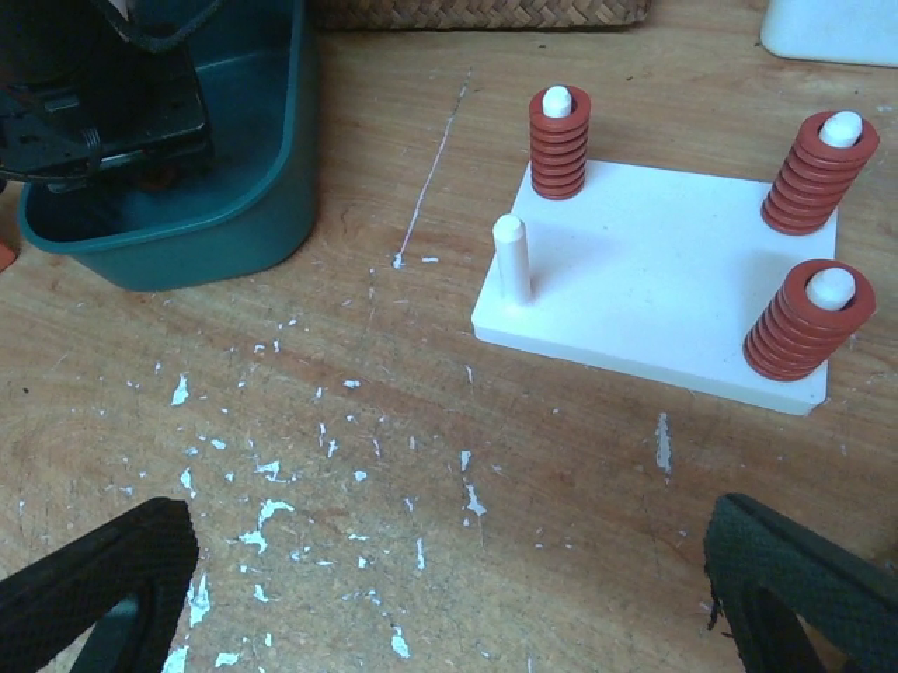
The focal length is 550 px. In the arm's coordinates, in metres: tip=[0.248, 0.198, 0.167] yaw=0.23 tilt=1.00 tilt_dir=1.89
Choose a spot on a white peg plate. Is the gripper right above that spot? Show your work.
White peg plate: at (661, 281)
Spot straight below the gripper: (509, 594)
Offset right in the image ~ 0.083 m
Offset up in the image ~ 0.137 m
Image right, in the arm's axes = (cos(yaw), sin(yaw)) = (cos(0.23), sin(0.23)) = (0.974, 0.228)
Image up, in the arm's axes = (-sin(yaw), cos(yaw)) = (-0.228, 0.974)
Move = offset right * image right + offset up * image up = 0.083 * (0.974, 0.228) + 0.137 * (-0.228, 0.974) = (0.050, 0.152) m
Goal = tip + move = (0.248, 0.198) + (0.050, 0.152) = (0.298, 0.350) m
Length of the move = sqrt(0.050**2 + 0.152**2) = 0.160 m
Lined up (within 0.02 m)? 0.160 >= 0.02, so no
